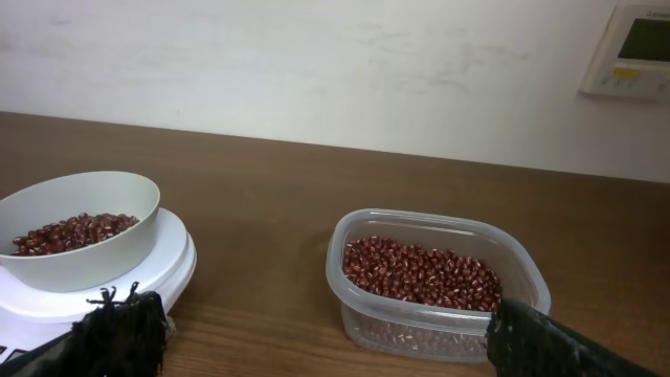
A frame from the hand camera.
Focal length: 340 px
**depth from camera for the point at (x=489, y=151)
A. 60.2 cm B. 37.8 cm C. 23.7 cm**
A.

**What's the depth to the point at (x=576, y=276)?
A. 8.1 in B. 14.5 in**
B.

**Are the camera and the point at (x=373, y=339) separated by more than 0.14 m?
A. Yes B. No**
A.

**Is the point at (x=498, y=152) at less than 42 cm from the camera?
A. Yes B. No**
B.

